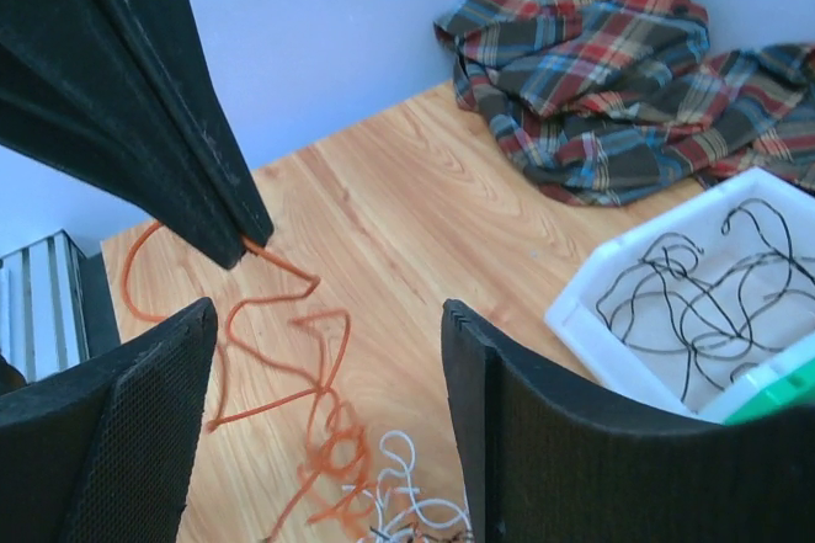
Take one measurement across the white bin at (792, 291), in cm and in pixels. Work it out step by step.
Physical size ≈ 12.3 cm
Opposite edges: (669, 212), (777, 378)
Size in the image = √((777 - 669)² + (378 - 212)²) = 198 px
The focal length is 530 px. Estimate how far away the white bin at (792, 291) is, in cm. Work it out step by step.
Distance from the camera = focal length × physical size / size in the image = 530 × 12.3 / 198 = 32.9 cm
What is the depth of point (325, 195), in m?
0.569
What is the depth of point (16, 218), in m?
0.584
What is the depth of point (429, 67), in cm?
70.4
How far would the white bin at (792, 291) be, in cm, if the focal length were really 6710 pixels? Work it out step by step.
Distance from the camera = focal length × physical size / size in the image = 6710 × 12.3 / 198 = 416.8 cm
